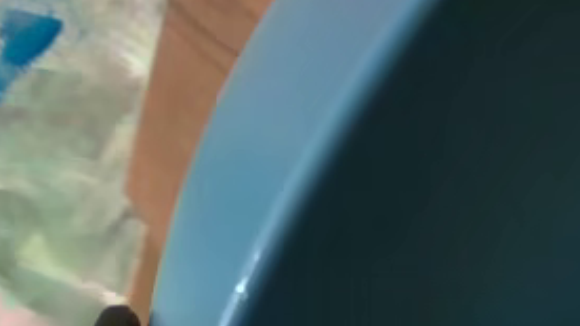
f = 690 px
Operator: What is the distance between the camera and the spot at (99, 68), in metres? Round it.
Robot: 0.59 metres
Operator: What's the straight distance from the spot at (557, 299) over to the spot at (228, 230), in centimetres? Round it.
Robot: 11 centimetres
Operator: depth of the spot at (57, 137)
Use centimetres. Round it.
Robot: 60 centimetres
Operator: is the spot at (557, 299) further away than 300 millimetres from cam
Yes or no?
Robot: no
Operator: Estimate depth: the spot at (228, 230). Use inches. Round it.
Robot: 3 inches
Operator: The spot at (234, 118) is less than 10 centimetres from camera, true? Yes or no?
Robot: yes
